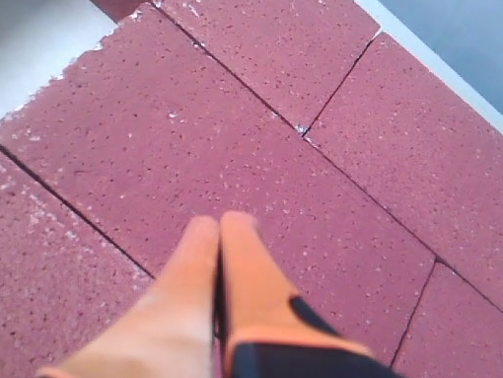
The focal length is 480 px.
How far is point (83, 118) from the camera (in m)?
0.254
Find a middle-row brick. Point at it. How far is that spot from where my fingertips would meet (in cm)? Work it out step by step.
Where the fingertips would meet: pixel (223, 252), depth ≈ 12.0 cm
Middle-row brick: pixel (207, 163), depth ≈ 27.0 cm
Forward = object depth − fingertip depth = 27.0 − 12.0 = 15.0 cm
Right of the fingertips ≈ -0.9 cm
Down from the fingertips ≈ -1.0 cm
Total distance = √(forward² + right² + down²) = √(15.0² + (-0.9)² + (-1.0)²) = 15.1 cm
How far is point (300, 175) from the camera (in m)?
0.287
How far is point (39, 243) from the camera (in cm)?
22.7
